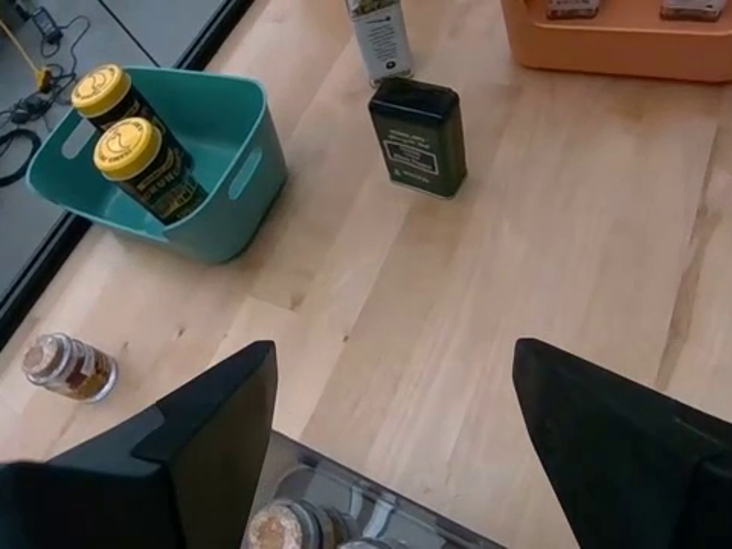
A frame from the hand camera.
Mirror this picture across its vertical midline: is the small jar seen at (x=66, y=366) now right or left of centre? right
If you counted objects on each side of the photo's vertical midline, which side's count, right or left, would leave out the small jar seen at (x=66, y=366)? right
